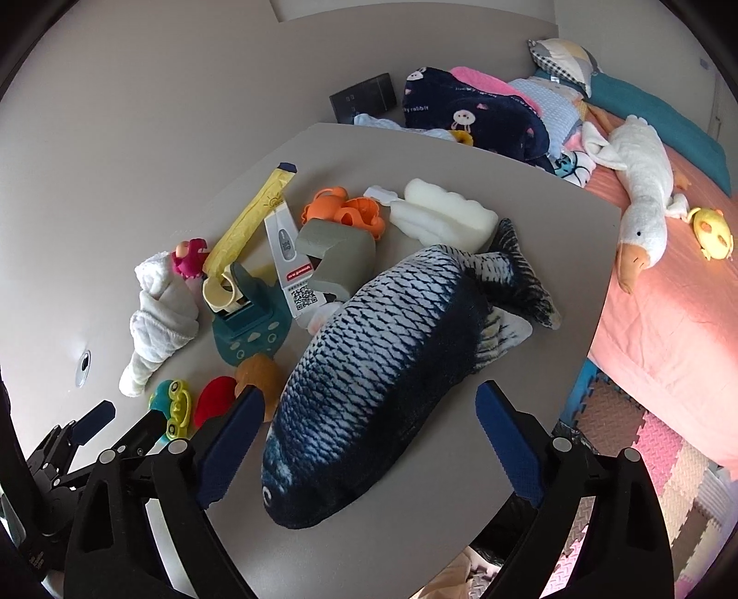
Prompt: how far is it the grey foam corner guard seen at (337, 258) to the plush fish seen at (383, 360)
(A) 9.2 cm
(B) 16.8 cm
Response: A

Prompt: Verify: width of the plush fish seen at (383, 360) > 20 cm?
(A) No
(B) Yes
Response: A

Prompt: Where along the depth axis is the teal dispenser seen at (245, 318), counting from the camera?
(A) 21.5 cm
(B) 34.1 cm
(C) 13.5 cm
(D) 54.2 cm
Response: A

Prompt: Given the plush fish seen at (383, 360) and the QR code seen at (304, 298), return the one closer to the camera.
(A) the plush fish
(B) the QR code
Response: A

